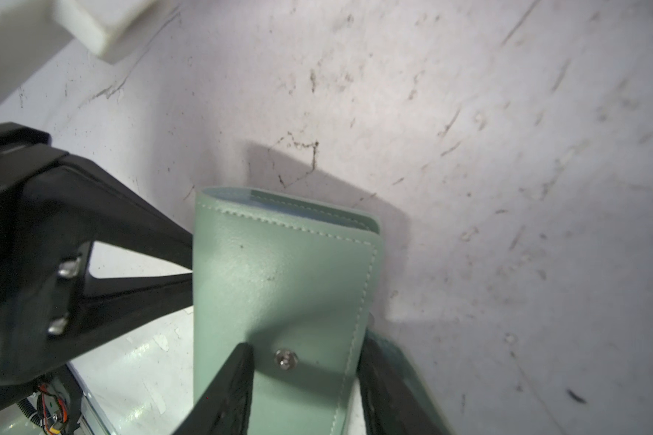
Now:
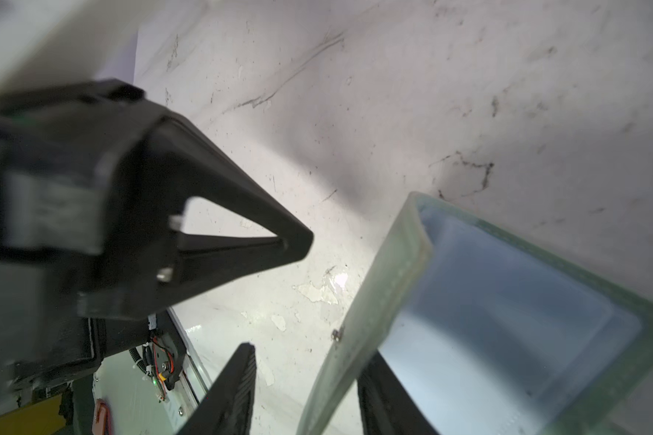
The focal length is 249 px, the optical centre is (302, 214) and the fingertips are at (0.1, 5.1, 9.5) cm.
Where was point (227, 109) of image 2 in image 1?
[83, 102]
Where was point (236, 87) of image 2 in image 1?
[88, 75]
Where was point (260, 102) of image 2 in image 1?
[113, 91]
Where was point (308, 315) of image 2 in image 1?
[187, 330]
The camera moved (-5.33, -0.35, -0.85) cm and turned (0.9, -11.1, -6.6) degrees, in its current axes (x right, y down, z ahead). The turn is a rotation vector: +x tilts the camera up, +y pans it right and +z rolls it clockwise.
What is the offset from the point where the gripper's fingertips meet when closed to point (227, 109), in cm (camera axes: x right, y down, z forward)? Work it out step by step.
Match in image 1: (83, 102)
Lens distortion: small
Without the rotation = (83, 102) rotated by (-0.9, 11.1, 6.6) degrees = (169, 102)
Parallax in x = 169 - 227 = -58 px
Pixels from centre = 169 - 302 = -133 px
Depth = (focal length * move right - pixels from centre * move ahead) / parallax = (249 * (-5.33) - (-133) * (-0.85)) / (-58) = (-1327.17 - 113.05) / (-58) = -1440.22 / (-58) = 24.8 cm
Right of the camera ≈ -7.4 cm
Down from the camera ≈ -9.8 cm
Offset = (right, down, depth) - fingertips = (-7.4, -9.8, 24.8) - (0.1, 5.1, 9.5) = (-7.5, -14.9, 15.3) cm
Between the fingers? no
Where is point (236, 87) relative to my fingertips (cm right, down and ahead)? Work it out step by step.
Match in image 1: (88, 75)
Lens distortion: small
Without the rotation = (88, 75) rotated by (-0.9, 11.1, 6.6) degrees = (176, 79)
Parallax in x = 176 - 236 = -60 px
Pixels from centre = 176 - 302 = -126 px
Depth = (focal length * move right - pixels from centre * move ahead) / parallax = (249 * (-5.33) - (-126) * (-0.85)) / (-60) = (-1327.17 - 107.1) / (-60) = -1434.27 / (-60) = 23.9 cm
Right of the camera ≈ -6.3 cm
Down from the camera ≈ -11.5 cm
Offset = (right, down, depth) - fingertips = (-6.3, -11.5, 23.9) - (0.1, 5.1, 9.5) = (-6.4, -16.6, 14.4) cm
Between the fingers? no
